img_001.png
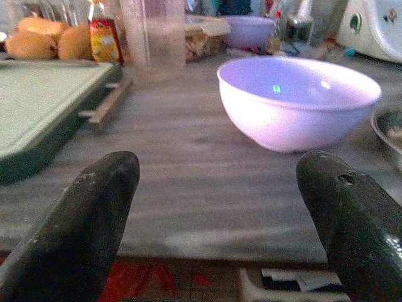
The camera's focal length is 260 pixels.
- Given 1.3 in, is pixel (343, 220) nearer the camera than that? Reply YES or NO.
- NO
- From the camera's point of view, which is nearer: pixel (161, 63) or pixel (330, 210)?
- pixel (330, 210)
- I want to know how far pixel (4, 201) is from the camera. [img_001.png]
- ~7 in
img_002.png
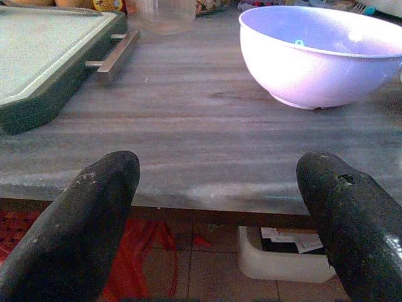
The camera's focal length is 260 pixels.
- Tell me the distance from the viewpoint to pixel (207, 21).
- ~17 in
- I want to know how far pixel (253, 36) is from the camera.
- ~7 in
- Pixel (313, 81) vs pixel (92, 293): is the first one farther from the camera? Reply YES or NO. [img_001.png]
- YES
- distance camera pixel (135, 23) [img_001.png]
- ~14 in
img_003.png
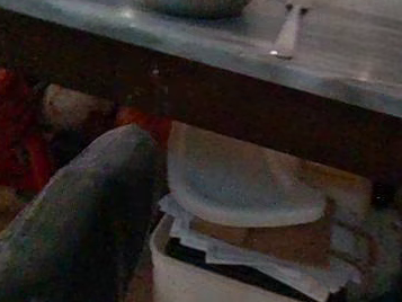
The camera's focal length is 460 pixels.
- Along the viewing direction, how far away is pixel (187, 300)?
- ~32 in
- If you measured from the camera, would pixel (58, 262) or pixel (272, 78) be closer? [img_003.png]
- pixel (58, 262)
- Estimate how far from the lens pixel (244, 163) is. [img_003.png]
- ~35 in
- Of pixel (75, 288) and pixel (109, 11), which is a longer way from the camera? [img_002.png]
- pixel (109, 11)
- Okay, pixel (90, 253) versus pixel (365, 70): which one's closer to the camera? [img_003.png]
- pixel (90, 253)
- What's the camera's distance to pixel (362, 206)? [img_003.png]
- ~34 in
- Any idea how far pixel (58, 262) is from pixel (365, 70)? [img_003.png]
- ~13 in
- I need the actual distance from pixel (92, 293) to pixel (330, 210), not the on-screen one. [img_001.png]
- ~3 in
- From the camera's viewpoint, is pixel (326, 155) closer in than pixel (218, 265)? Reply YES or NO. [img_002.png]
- YES
